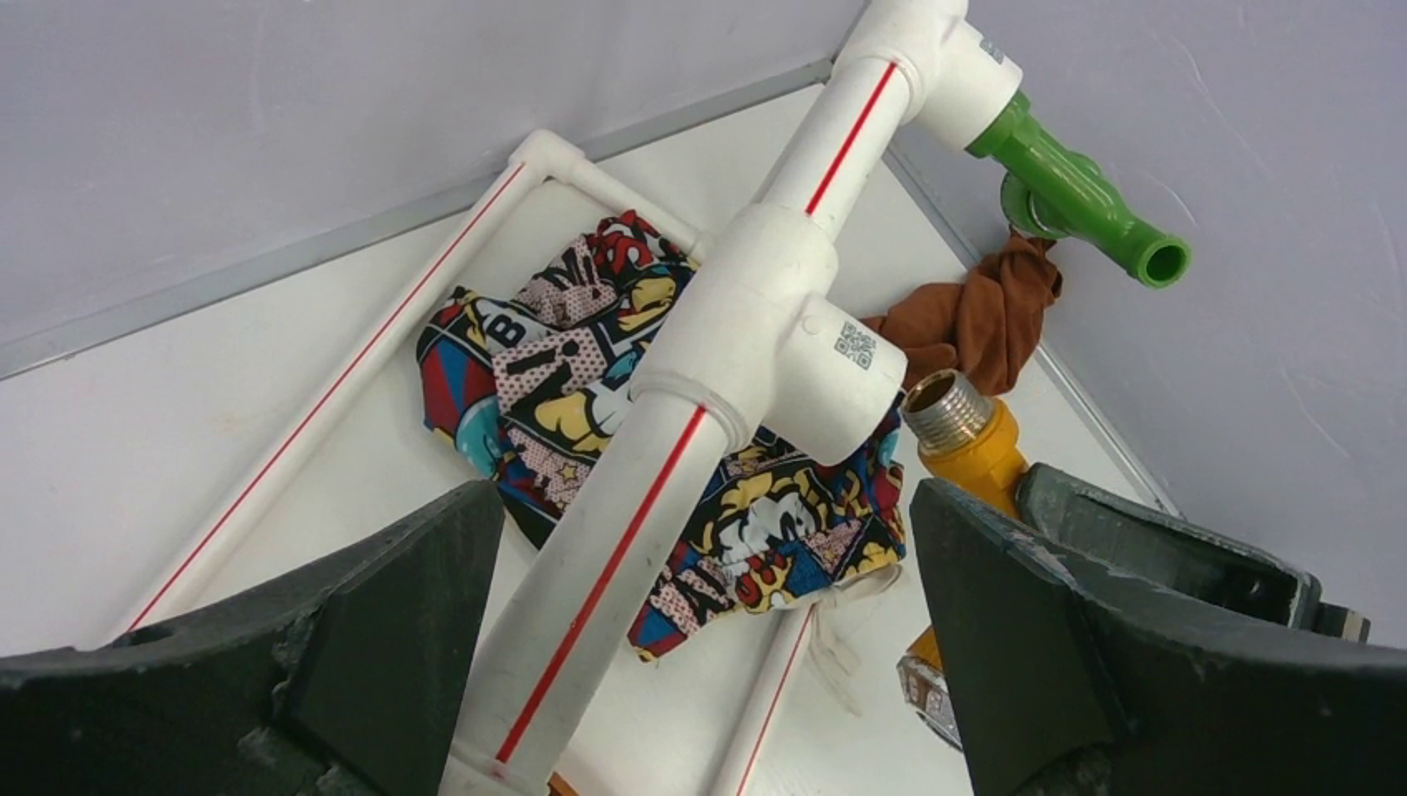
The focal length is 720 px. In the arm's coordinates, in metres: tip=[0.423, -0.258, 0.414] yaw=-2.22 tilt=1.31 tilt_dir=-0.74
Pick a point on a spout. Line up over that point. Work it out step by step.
Spout: pixel (1062, 203)
Going straight down, the gripper lands at: (695, 498)
Error right in the image ≈ 0.155 m
Error up in the image ≈ 0.135 m
Image right, in the arm's axes = (cos(yaw), sin(yaw)) = (cos(-2.22), sin(-2.22)) = (-0.605, -0.797)
Image up, in the arm's axes = (-sin(yaw), cos(yaw)) = (0.797, -0.605)
Move = error right × image right + error up × image up = 0.155 × (-0.605, -0.797) + 0.135 × (0.797, -0.605) = (0.014, -0.205) m
Goal = tip + move = (0.423, -0.258) + (0.014, -0.205) = (0.437, -0.463) m
Distance to move = √(0.014² + (-0.205)²) = 0.205 m
Lined up before moving (within 0.02 m)? 0.205 ≥ 0.02, so no
